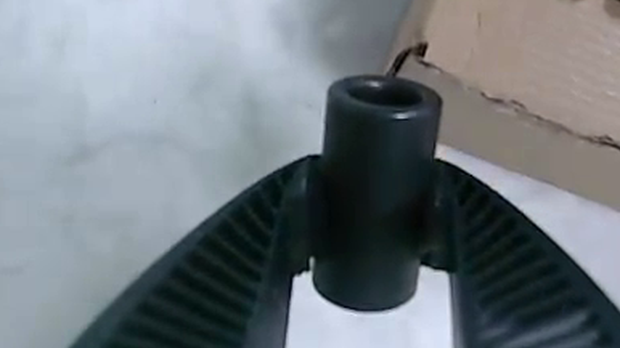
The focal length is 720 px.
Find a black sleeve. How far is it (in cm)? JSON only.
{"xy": [368, 249], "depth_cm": 12.3}
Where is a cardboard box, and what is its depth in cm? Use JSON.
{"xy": [604, 151], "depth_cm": 14.6}
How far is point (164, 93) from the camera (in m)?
0.17
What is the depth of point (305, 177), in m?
0.12
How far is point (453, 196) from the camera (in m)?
0.12
